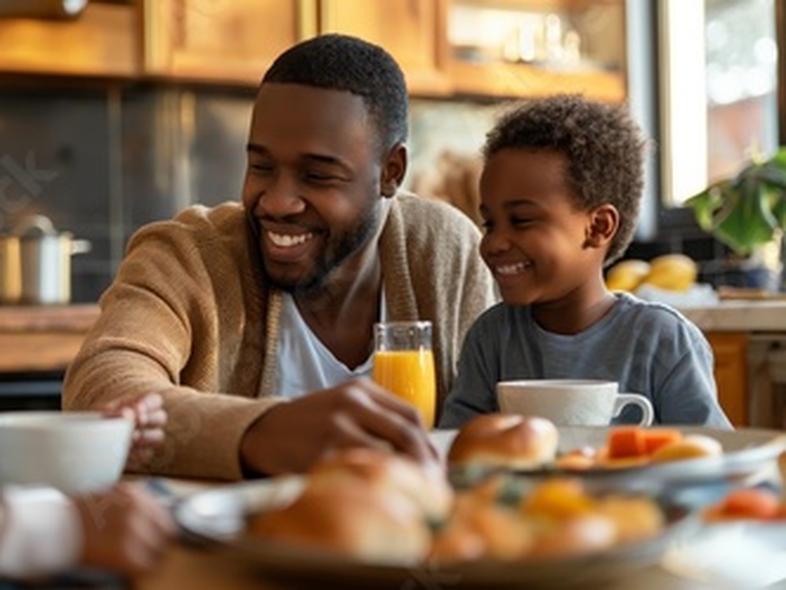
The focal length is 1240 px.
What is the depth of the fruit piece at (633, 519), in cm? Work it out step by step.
Edge pixels: (597, 512), (662, 512)
Physical size ≈ 3.3 cm
Apparent size = 662 − 597 = 65 px
Depth = focal length × physical size / apparent size = 1240 × 3.3 / 65 = 63.0 cm
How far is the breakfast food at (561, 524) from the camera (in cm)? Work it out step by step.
Edge pixels: (436, 531), (663, 525)
Physical size ≈ 11.2 cm
Apparent size = √((663 − 436)² + (531 − 525)²) = 227 px
Depth = focal length × physical size / apparent size = 1240 × 11.2 / 227 = 61.2 cm
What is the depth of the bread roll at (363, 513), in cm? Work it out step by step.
Edge pixels: (253, 519), (428, 551)
Physical size ≈ 8.8 cm
Apparent size = √((428 − 253)² + (551 − 519)²) = 178 px
Depth = focal length × physical size / apparent size = 1240 × 8.8 / 178 = 61.3 cm
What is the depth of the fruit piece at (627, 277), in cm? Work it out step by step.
Edge pixels: (606, 274), (646, 274)
Physical size ≈ 10.3 cm
Apparent size = 646 − 606 = 40 px
Depth = focal length × physical size / apparent size = 1240 × 10.3 / 40 = 319.3 cm
